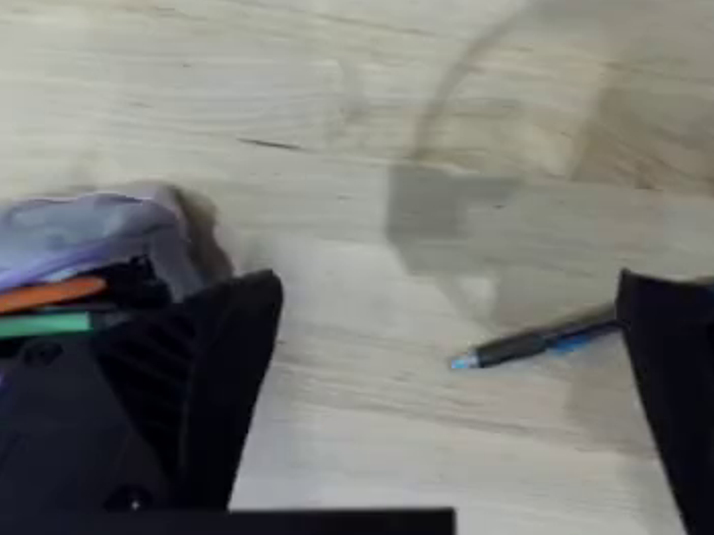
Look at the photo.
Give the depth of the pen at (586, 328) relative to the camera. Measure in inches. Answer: 14.2
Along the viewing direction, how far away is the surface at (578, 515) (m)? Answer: 0.390
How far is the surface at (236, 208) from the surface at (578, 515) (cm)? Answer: 24.2
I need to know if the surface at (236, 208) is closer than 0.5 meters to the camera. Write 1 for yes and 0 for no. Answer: 1
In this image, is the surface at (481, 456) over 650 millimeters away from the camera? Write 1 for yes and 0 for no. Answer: 0
